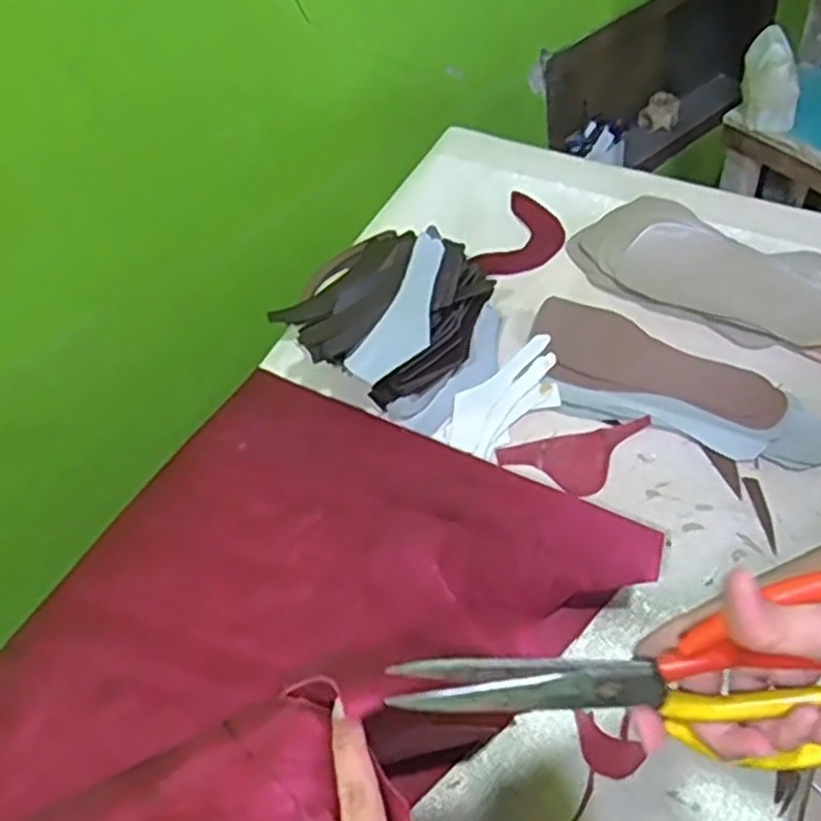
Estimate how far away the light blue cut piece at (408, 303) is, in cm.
72.4
